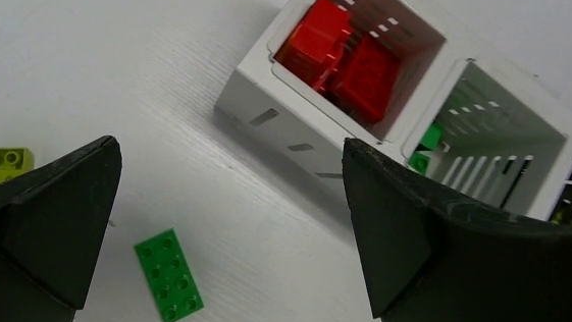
Input: To line the gripper up with the small green studded plastic brick at 173,288 along the image's horizontal axis, should it move left or right?
Output: Left
Input: Must the small square green lego at 433,141 go left or right to be in the horizontal centre of the picture?
Output: Left
Input: Find the white box at 507,127 in the image. Is the small green studded plastic brick at 173,288 to the right or left of it?
Output: Left
Input: The small green studded plastic brick at 173,288 won't move. To reach it, does the white box at 507,127 go up or down in the image?
Output: Down
Input: To drag the small square green lego at 433,141 across to the small green studded plastic brick at 173,288, does it go up or down in the image?
Output: Down
